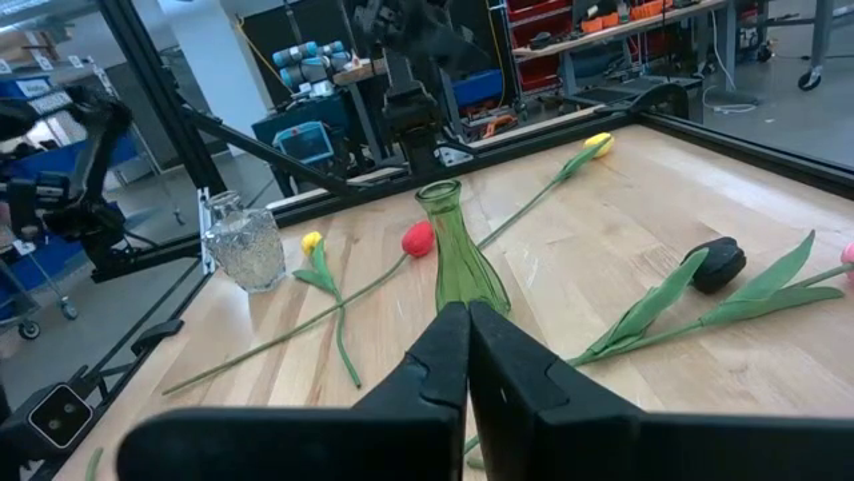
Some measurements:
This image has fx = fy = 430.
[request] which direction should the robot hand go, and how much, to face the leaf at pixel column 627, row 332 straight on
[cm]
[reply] 12.9 cm right and 11.0 cm down
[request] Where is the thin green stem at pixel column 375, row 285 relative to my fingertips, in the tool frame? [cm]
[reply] 7.3 cm left, 16.0 cm down and 34.2 cm forward
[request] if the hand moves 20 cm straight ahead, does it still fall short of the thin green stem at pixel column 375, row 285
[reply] Yes
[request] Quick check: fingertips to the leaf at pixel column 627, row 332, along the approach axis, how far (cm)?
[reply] 16.6 cm
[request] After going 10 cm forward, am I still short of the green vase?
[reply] Yes
